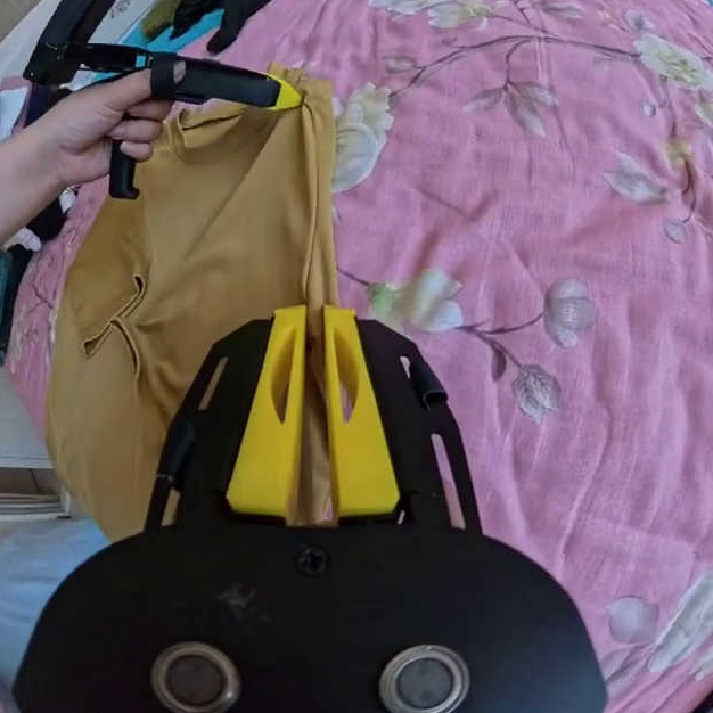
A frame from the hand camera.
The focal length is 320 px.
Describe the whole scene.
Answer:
A mustard-coloured garment lies on a bed with a pink floral cover, its edge held between the yellow jaws of a black gripper in the foreground. At the upper left, a person's hand holds another black gripper with a yellow tip at the top of the garment. More fabric items are partly visible around the top left edge.
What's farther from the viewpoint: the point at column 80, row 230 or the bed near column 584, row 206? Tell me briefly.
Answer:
Probably the point at column 80, row 230.
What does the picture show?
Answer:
Two black grippers with yellow tips are holding a mustard-coloured garment over a pink floral bed cover.
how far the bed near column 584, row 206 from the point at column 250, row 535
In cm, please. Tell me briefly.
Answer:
~22.4 cm
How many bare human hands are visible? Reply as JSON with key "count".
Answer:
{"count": 1}
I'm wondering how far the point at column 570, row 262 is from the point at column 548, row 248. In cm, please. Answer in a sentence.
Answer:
It comes to 1.5 cm.
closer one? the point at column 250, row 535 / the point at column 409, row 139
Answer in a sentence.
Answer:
It's the point at column 250, row 535.
